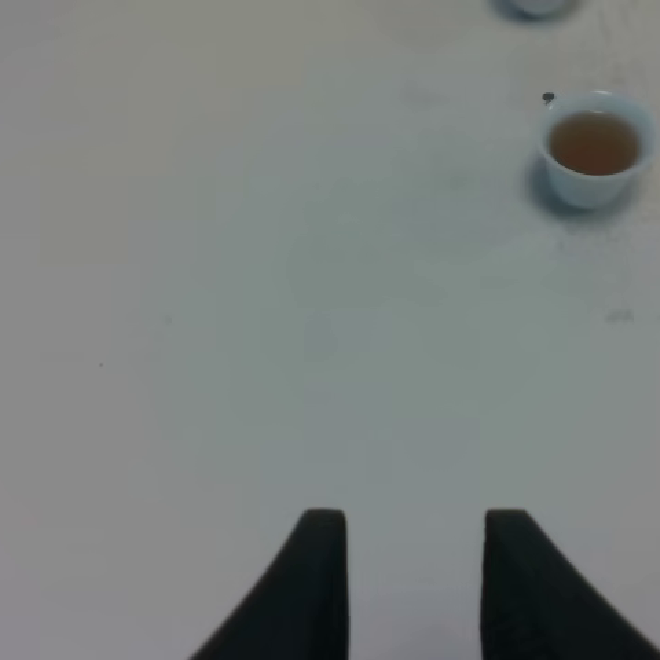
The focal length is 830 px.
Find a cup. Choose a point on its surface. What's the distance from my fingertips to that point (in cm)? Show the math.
Where the fingertips would meet: pixel (422, 538), depth ≈ 12.4 cm
Cup: pixel (582, 191), depth ≈ 40.4 cm
Forward = object depth - fingertip depth = 40.4 - 12.4 = 28.0 cm
Right of the fingertips ≈ 8.5 cm
Down from the fingertips ≈ -9.9 cm
Straight-line distance = sqrt(forward^2 + right^2 + down^2) = sqrt(28.0^2 + 8.5^2 + (-9.9)^2) = 30.9 cm
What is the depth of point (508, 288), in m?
0.401
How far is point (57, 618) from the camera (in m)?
0.330
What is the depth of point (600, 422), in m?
0.363
